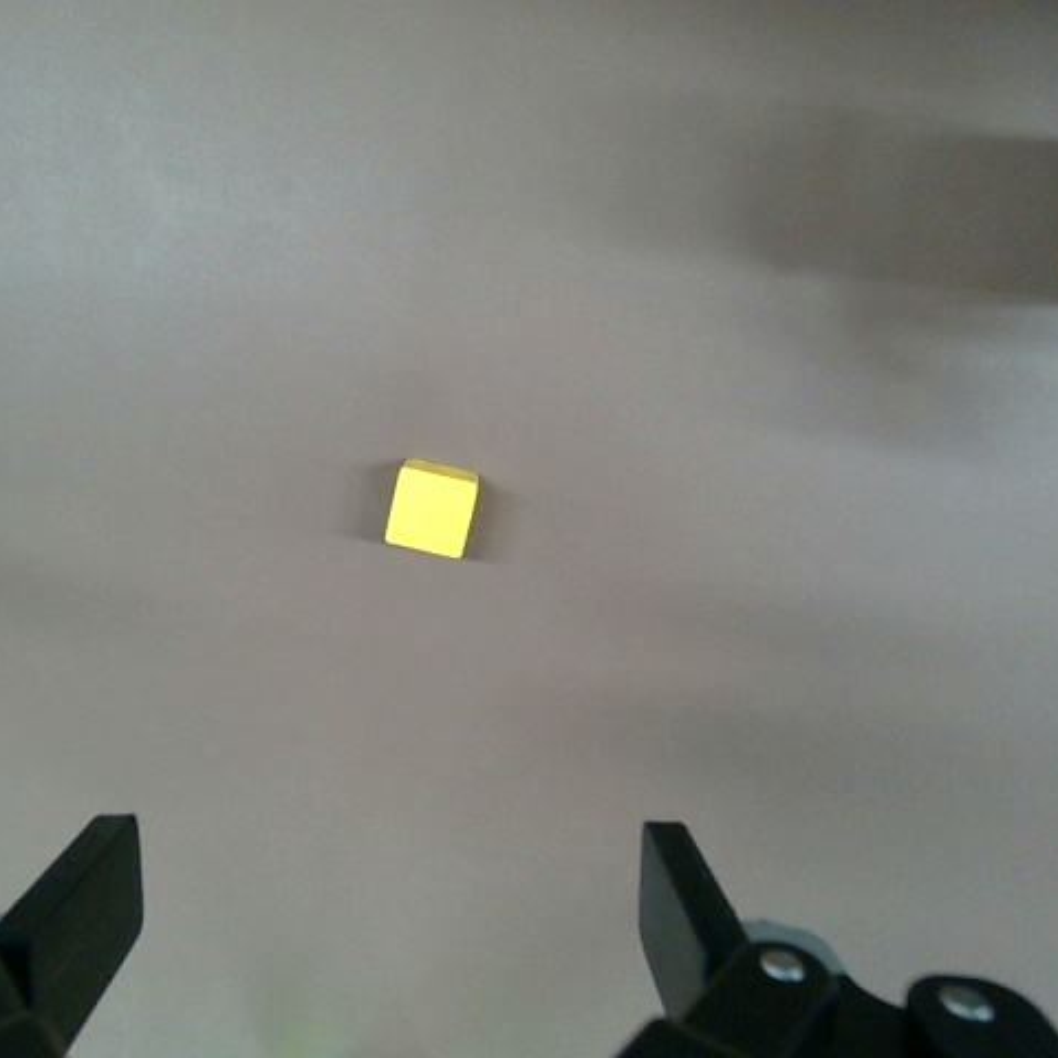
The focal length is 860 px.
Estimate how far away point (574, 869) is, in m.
0.625
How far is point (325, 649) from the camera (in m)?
0.598
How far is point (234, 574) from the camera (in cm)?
58.9
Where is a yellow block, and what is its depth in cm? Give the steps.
Position in the image: (433, 505)
Edge pixels: (423, 549), (441, 465)
Size in pixels = sqrt((441 - 423)^2 + (549 - 465)^2) = 86 px
Physical size: about 5.3 cm
Distance = focal length * physical size / size in pixels = 860 * 5.3 / 86 = 53.0 cm
